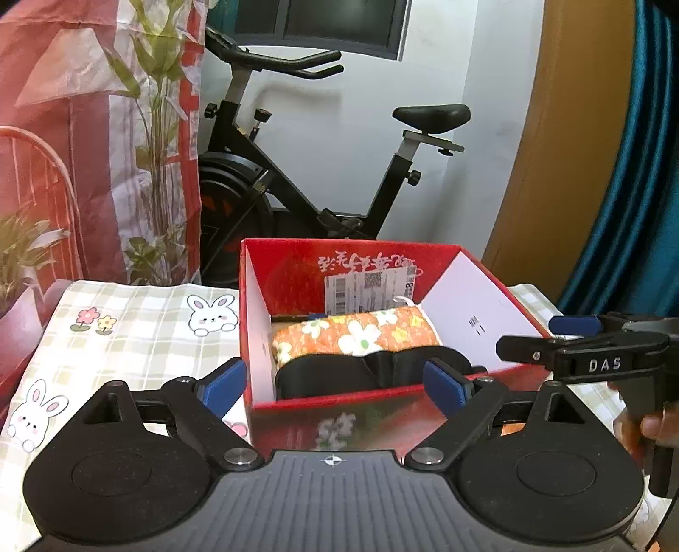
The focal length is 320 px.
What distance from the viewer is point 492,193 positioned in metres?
0.871

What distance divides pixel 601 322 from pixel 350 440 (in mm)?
244

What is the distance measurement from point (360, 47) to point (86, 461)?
1416 millimetres

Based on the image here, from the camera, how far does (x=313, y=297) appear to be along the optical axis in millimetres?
417

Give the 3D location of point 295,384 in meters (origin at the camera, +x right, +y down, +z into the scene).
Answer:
(-0.034, 0.087, 0.277)

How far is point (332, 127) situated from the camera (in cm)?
113.5

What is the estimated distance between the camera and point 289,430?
0.663ft

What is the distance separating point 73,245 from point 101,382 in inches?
11.41

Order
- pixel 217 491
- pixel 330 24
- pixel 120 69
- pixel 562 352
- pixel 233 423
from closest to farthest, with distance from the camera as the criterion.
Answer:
pixel 217 491 < pixel 562 352 < pixel 233 423 < pixel 120 69 < pixel 330 24

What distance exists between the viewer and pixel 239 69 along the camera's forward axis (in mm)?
778

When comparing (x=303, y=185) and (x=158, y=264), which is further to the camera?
(x=303, y=185)

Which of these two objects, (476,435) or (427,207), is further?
(427,207)

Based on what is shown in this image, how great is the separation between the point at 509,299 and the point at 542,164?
50.2cm

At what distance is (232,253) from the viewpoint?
1.121m

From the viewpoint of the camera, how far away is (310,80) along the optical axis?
1033mm

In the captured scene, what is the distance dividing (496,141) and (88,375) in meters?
1.144

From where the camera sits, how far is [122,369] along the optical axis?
31.5 cm

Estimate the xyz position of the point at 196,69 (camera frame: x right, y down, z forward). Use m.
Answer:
(-0.374, -0.593, 0.655)

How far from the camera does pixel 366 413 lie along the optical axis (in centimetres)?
20.9

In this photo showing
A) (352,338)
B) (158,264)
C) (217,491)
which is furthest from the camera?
(158,264)

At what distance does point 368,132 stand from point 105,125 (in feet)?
3.190

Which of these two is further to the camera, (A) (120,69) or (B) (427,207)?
(B) (427,207)

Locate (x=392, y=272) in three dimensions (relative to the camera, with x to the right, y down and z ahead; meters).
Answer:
(0.080, -0.020, 0.426)
